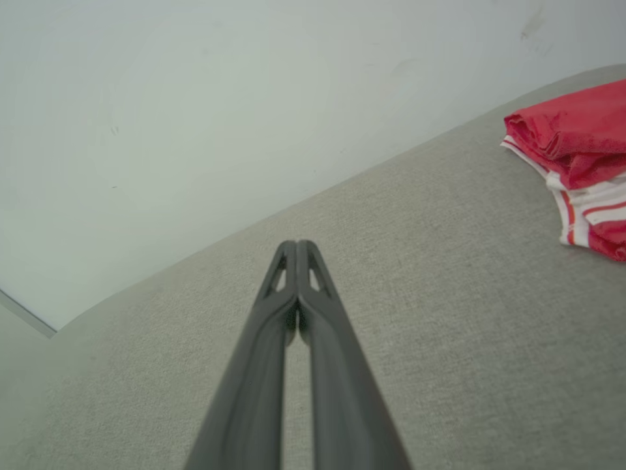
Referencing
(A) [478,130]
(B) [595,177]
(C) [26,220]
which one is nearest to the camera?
(B) [595,177]

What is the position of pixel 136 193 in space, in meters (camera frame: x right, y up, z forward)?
(-0.409, 0.096, 0.709)

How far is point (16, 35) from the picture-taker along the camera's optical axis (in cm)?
54.0

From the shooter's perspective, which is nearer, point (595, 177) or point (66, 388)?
point (595, 177)

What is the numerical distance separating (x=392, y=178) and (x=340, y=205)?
0.071m

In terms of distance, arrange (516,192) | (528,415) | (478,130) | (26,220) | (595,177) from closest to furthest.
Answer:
(528,415) → (595,177) → (516,192) → (478,130) → (26,220)

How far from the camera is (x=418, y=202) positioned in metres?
0.322

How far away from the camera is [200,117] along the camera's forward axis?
2.016 feet

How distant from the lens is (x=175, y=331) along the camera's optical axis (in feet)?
1.183

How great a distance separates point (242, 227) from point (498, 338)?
0.625 meters

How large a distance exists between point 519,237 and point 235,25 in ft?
1.799

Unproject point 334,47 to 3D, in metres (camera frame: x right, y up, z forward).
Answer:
(0.036, 0.324, 0.547)

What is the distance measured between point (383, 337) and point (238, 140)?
1.735 ft

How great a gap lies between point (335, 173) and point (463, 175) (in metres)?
0.372

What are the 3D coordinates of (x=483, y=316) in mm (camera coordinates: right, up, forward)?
(105, -50, 202)

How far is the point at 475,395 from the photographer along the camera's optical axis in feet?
0.569

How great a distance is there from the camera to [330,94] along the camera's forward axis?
58.8cm

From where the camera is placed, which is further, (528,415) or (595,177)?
(595,177)

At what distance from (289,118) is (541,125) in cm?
44.8

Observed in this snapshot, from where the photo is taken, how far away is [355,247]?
1.020ft

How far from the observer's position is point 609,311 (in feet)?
0.566

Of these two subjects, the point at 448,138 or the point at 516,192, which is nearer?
the point at 516,192

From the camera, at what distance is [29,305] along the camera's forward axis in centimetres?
93.3
